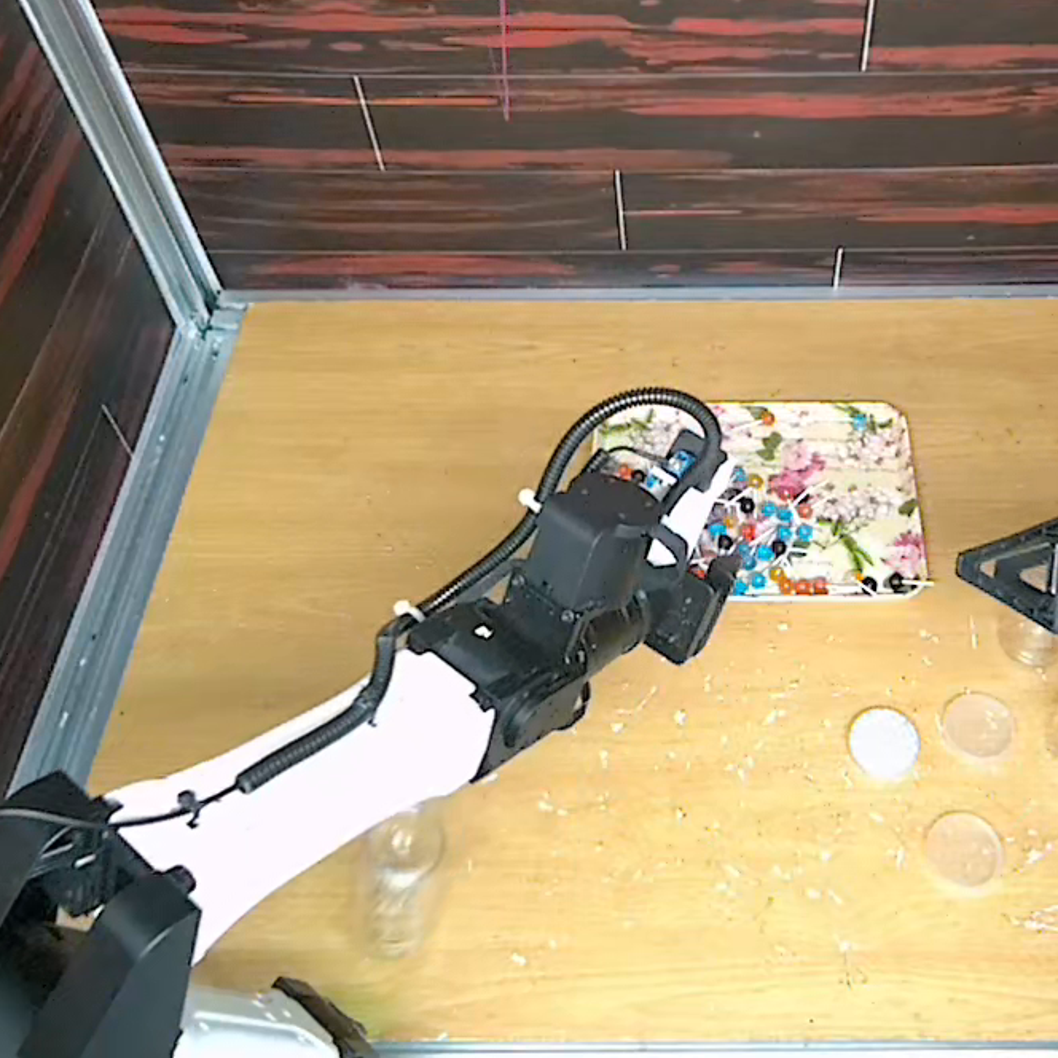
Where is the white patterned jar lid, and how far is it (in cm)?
(885, 746), 90.7 cm
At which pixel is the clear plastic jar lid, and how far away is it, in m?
(977, 727), 0.926 m
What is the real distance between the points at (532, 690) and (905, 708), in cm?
42.3
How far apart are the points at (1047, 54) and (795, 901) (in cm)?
72.3
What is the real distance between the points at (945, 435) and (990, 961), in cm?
46.3
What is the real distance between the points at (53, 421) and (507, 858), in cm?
54.0
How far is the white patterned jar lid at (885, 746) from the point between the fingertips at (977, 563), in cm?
25.0
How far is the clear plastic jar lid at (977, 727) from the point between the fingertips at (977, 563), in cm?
26.1
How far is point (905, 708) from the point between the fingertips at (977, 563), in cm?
25.4
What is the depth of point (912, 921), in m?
0.838
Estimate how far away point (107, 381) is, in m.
1.093
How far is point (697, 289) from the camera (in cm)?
123.4
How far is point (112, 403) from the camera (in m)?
1.103
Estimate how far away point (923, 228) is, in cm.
117.7
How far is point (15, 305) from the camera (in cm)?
94.5
